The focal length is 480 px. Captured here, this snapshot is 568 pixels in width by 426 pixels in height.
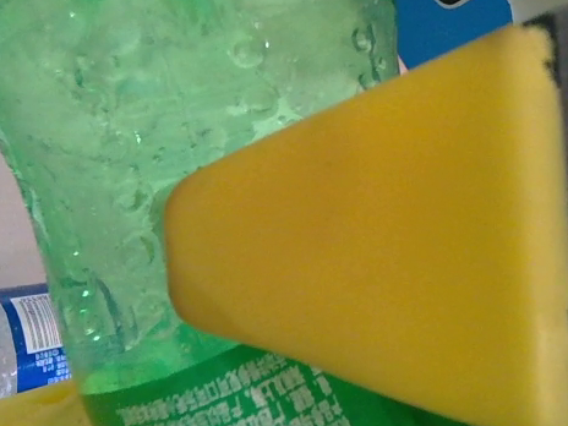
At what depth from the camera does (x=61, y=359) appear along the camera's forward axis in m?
0.186

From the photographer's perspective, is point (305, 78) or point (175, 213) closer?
point (175, 213)

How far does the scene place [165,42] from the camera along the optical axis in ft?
0.219

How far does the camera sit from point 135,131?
67mm

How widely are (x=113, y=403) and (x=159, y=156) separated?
0.115 ft

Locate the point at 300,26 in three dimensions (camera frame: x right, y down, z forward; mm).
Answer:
(3, -28, 73)

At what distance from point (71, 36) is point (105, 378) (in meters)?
0.048

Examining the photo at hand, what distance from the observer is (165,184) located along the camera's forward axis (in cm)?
6.7

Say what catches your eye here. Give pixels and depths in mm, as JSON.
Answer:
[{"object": "green bottle", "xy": [165, 107], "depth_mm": 67}]

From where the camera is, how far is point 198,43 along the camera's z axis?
0.222 ft

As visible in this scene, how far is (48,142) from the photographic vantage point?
6.9cm

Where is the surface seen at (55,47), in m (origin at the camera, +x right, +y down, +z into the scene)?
(-0.031, -0.023, 0.068)

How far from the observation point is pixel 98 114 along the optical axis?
0.067 m

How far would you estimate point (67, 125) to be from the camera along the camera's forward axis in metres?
0.068

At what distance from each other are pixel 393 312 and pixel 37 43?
0.199 feet

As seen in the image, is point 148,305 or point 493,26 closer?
point 148,305

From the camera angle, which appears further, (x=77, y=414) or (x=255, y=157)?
(x=77, y=414)
